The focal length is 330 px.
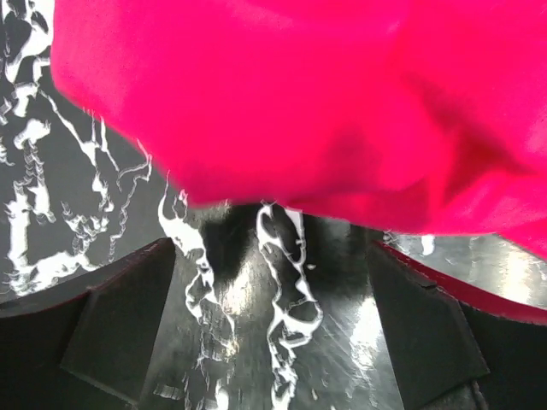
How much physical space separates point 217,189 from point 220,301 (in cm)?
6.1

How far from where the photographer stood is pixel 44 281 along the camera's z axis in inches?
7.59

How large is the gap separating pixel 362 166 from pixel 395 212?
1.12 inches

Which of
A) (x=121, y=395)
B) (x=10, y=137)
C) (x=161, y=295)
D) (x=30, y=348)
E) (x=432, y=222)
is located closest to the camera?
(x=30, y=348)

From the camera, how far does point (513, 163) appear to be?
153 mm

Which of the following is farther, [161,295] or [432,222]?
[432,222]

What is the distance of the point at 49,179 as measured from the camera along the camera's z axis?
188 mm

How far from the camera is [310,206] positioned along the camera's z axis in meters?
0.17

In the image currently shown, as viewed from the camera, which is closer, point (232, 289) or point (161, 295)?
point (161, 295)

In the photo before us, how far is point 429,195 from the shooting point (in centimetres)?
16.3

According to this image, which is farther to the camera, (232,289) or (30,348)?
(232,289)

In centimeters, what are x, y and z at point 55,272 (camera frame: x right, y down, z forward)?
(-12.8, 3.7, 19.2)

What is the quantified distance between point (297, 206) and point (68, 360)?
0.12m

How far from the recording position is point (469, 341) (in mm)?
72

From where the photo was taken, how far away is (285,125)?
163 millimetres

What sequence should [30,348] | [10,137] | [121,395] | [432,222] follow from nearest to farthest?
[30,348]
[121,395]
[432,222]
[10,137]

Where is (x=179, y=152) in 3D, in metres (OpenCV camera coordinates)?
(-0.049, -0.029, 0.172)

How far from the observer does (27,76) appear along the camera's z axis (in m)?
0.18

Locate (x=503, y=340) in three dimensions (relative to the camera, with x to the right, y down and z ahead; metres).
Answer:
(0.043, 0.025, 0.062)

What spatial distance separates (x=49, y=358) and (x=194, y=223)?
0.11 metres

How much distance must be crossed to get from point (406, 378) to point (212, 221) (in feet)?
0.38

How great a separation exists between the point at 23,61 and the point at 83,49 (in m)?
0.04

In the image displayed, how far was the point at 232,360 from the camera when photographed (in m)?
0.18
